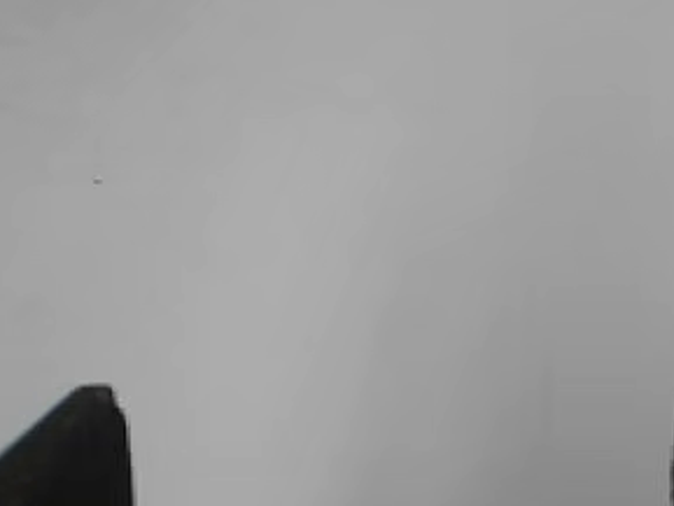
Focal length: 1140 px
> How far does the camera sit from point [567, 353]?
approximately 377 millimeters
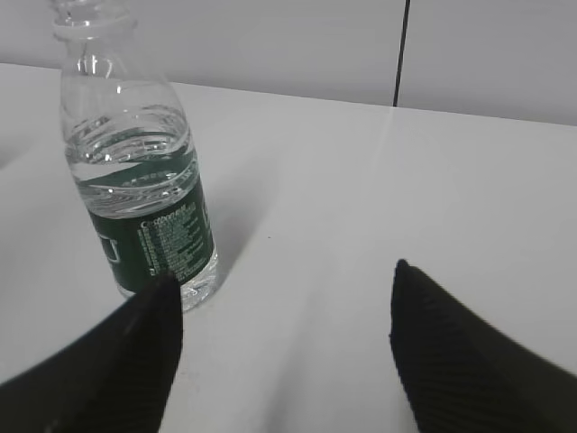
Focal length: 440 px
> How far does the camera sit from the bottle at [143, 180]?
approximately 201 millimeters
